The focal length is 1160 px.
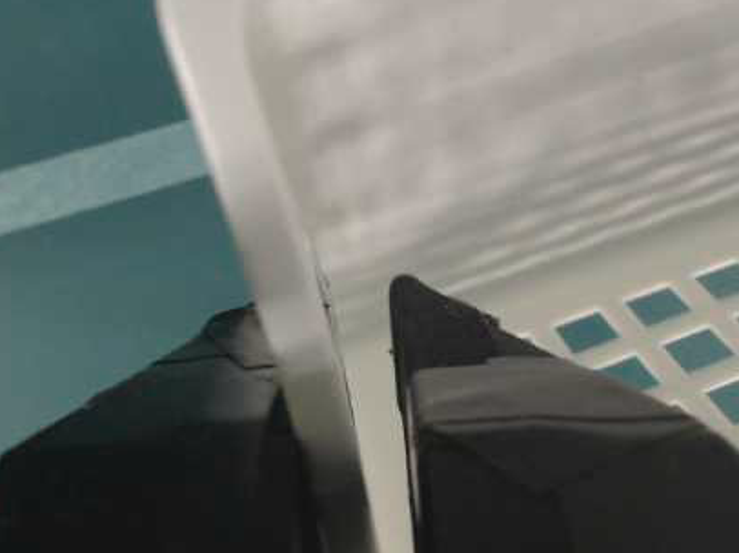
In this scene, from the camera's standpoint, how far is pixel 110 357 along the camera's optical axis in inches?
9.70

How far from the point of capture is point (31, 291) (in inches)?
9.17

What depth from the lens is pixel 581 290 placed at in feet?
0.792

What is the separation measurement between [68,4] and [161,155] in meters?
0.035

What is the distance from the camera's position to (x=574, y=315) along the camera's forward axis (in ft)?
0.780

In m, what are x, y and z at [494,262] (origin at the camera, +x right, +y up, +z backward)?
(0.026, 0.003, -0.243)

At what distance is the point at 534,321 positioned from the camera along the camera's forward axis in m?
0.238

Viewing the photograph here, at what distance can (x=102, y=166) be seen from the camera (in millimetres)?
225

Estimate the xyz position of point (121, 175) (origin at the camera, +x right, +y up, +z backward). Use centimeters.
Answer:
(-4.8, 2.0, -22.7)

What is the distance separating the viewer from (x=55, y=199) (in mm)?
225

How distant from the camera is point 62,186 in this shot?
22.4 centimetres

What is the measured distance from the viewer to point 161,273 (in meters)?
0.240

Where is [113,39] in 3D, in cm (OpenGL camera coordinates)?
(-4.7, 4.4, -21.3)
